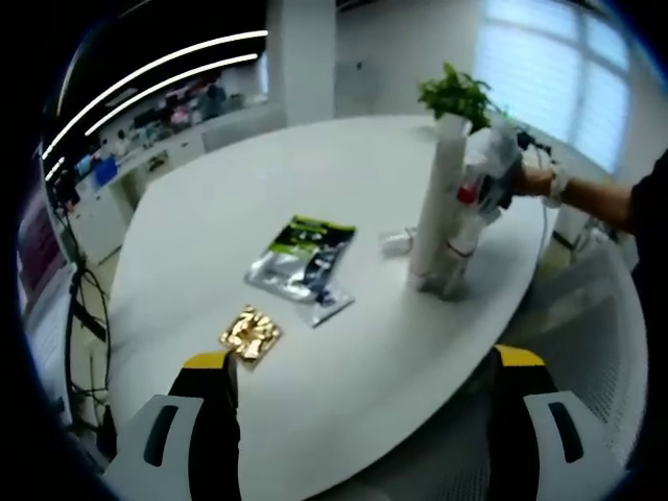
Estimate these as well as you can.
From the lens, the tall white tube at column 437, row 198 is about 18 cm away.
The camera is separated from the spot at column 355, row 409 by 18 cm.
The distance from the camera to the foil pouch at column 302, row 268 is 30 cm.
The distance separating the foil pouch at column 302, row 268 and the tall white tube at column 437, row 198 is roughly 20 cm.
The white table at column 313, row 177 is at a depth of 50 cm.
